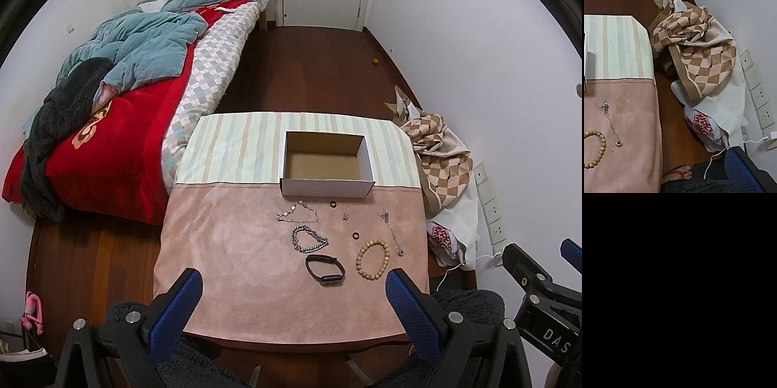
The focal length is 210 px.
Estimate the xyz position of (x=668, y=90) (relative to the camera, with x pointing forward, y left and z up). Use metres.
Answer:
(0.999, 0.057, 0.031)

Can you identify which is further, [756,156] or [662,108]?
[662,108]

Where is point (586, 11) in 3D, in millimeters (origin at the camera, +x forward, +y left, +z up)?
(1056, 543, 509)

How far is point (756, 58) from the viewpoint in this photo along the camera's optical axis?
82.8 cm

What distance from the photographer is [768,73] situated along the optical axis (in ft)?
2.54

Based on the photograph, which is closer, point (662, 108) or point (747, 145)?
point (747, 145)

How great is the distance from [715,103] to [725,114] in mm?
66

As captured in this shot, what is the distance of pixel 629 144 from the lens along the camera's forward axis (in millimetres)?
408

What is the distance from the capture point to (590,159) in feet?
1.20

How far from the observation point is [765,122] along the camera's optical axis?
31.14 inches

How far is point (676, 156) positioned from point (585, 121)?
55.3cm

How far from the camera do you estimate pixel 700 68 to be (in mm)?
868

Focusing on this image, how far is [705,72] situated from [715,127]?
0.743 ft

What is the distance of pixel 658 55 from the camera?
88.3cm

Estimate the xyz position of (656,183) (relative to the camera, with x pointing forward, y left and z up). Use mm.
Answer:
(400, 43, -181)

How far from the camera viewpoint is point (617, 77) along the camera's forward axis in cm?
46.4

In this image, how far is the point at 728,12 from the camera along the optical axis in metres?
0.96

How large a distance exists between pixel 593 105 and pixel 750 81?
0.68 m

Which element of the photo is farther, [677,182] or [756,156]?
[756,156]

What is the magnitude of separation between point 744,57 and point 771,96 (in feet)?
0.74

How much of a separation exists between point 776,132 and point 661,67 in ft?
1.96

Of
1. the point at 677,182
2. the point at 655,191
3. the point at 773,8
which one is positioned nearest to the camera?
the point at 655,191

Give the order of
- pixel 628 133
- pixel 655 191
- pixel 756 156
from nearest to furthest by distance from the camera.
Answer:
pixel 655 191 → pixel 628 133 → pixel 756 156
